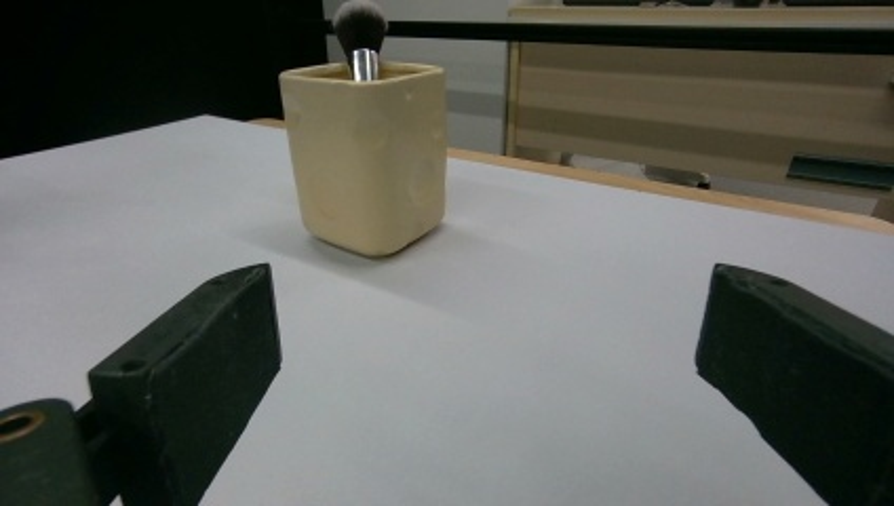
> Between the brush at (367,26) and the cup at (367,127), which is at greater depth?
The brush
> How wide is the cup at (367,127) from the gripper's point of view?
96 mm
